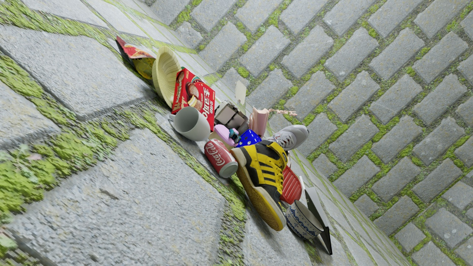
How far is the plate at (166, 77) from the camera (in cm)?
96.6
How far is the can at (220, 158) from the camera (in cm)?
84.2
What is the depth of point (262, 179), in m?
0.788
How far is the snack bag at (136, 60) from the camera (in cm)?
105.5
